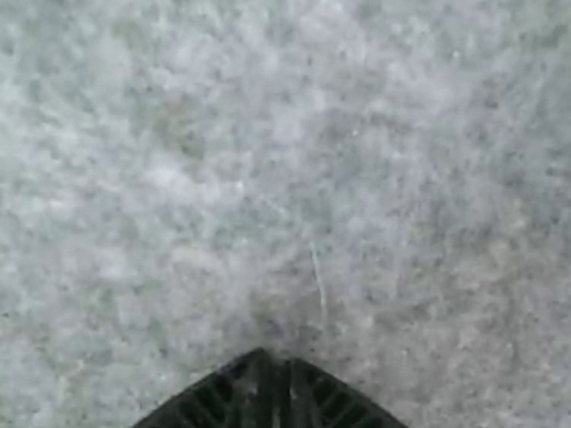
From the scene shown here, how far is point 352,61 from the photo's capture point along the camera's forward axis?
108mm

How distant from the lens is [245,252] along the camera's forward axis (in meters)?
0.113

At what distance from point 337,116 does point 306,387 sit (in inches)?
1.71

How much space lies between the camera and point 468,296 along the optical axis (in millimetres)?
115

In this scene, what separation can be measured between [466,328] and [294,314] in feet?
0.099

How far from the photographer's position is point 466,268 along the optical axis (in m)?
0.114

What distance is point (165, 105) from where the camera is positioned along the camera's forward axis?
0.355 feet

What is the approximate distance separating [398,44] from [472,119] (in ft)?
0.055

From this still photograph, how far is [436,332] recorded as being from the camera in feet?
0.382

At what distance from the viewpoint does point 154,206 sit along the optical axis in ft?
0.364

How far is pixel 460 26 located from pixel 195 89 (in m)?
0.042

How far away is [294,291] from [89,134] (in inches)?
1.60

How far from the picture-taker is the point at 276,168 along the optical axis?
110 mm

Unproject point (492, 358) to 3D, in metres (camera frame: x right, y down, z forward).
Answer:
(0.037, 0.025, 0.118)

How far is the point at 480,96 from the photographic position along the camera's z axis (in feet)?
0.358

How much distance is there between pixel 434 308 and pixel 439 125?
0.101 feet

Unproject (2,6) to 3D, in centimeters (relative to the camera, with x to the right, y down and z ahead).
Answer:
(-4.1, -3.0, 10.5)

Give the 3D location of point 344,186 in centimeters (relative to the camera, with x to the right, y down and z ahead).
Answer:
(1.0, -0.4, 11.1)
